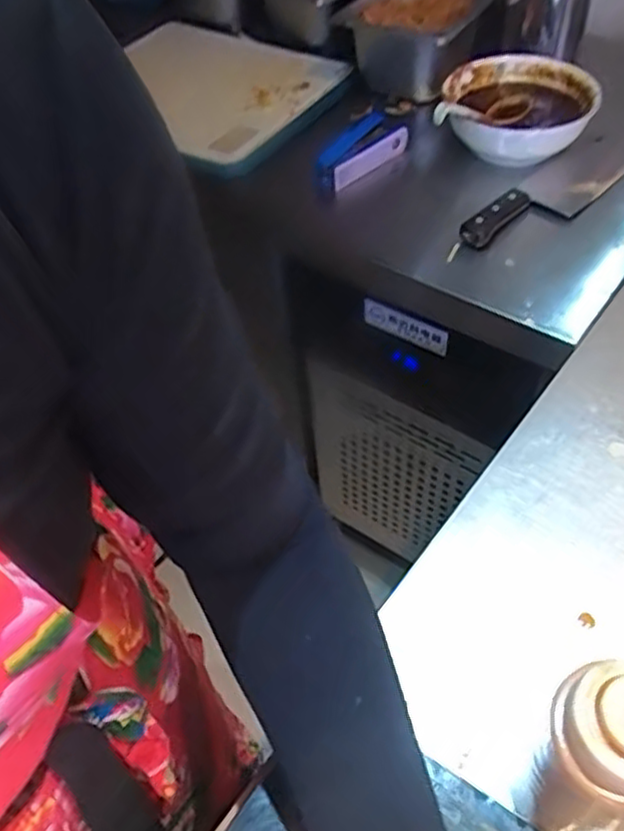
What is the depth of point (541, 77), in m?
0.810
